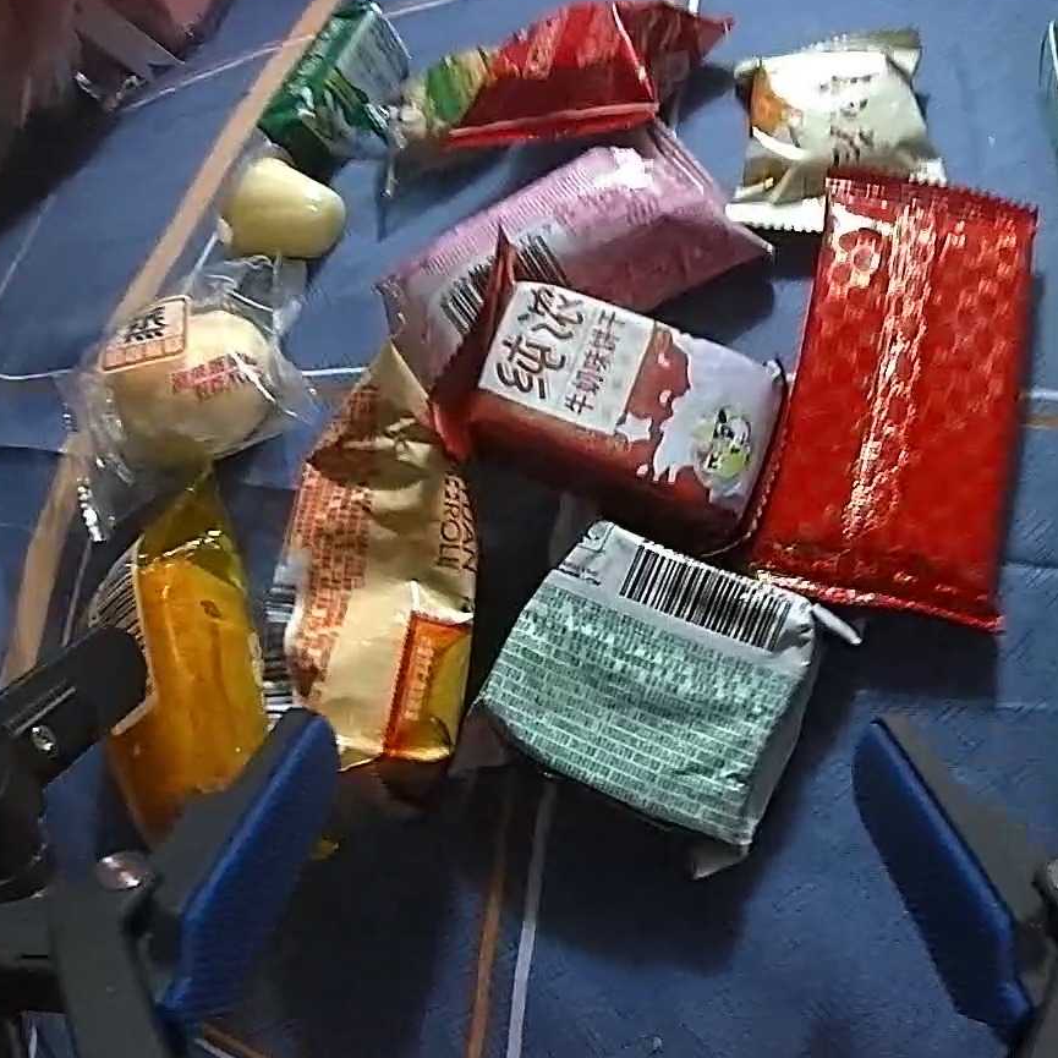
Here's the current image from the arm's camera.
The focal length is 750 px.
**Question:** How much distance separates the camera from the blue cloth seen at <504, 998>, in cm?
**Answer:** 14.7

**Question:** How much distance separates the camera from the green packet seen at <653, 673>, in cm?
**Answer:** 14.3

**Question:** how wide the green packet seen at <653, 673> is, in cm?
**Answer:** 6.2

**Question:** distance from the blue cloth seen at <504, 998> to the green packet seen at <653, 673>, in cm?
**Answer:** 8.8

